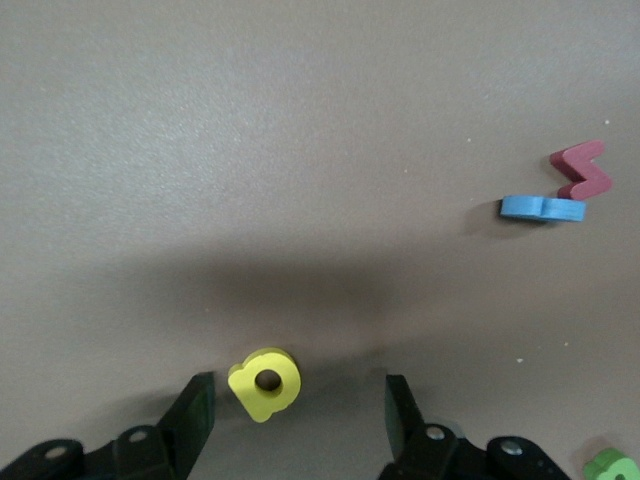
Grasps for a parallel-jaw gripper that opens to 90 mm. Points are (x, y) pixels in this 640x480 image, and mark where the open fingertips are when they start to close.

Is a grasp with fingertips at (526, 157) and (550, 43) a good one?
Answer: No

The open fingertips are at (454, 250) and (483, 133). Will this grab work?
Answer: No

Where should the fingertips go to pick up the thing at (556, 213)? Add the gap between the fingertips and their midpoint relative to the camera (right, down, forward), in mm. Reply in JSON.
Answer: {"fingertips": [[524, 244], [530, 174]], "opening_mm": 31, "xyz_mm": [90, -15, 170]}

